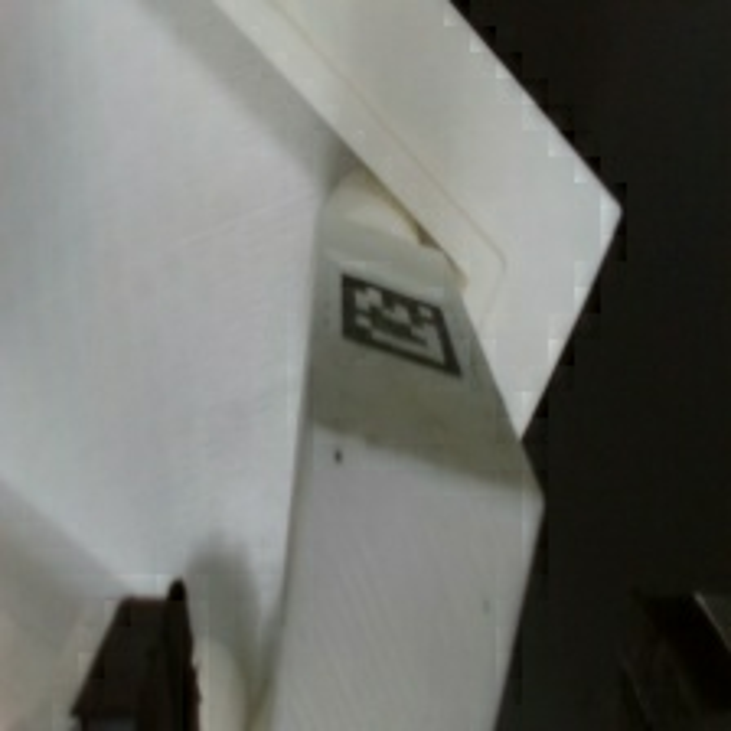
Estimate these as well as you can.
Input: I want to know how far point <611, 569> is from the camera.
Output: ~188 millimeters.
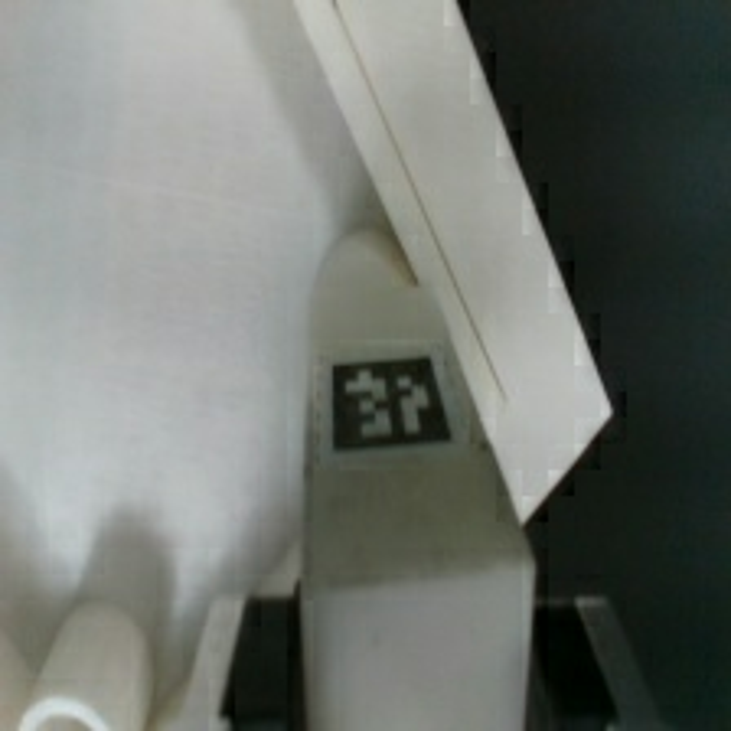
Input: I want to know how far point <70, 399> is from the camera.
Output: ~161 millimeters.
